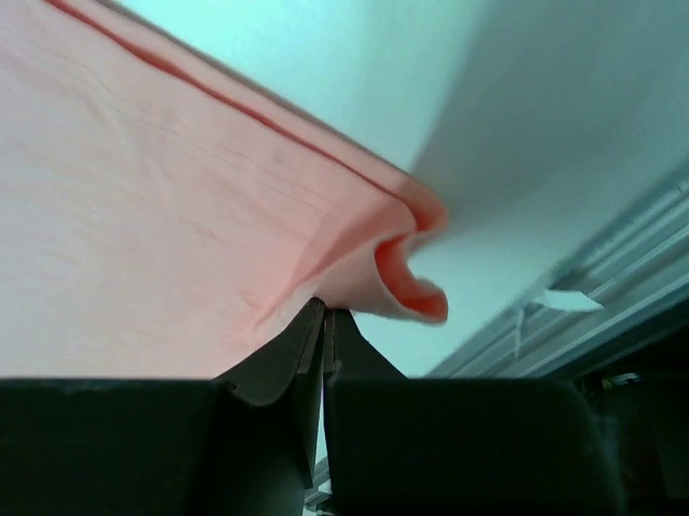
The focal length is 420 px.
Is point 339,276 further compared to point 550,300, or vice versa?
point 550,300

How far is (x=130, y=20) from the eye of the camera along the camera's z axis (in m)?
0.124

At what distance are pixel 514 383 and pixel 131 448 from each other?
3.0 centimetres

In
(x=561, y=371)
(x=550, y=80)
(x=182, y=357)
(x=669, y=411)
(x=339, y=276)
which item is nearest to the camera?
(x=550, y=80)

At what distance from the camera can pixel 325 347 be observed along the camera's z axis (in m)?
0.101

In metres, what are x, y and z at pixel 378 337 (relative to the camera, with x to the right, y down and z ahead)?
(0.019, 0.041, 0.238)

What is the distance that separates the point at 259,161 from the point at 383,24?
0.212ft

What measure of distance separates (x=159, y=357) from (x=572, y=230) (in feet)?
0.978

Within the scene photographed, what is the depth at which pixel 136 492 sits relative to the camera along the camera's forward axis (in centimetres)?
2.9

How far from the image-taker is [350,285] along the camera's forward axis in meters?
0.138

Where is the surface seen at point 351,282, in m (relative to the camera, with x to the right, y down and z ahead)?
(0.002, 0.006, 0.138)

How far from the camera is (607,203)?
14.2cm

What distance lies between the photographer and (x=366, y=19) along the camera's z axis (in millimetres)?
111

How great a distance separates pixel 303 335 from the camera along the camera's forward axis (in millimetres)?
106

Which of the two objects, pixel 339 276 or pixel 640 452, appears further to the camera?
pixel 640 452

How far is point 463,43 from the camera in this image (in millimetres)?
111

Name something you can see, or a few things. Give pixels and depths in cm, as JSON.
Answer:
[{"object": "curled hem", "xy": [398, 263], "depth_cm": 15.9}]

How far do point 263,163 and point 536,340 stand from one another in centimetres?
17.7
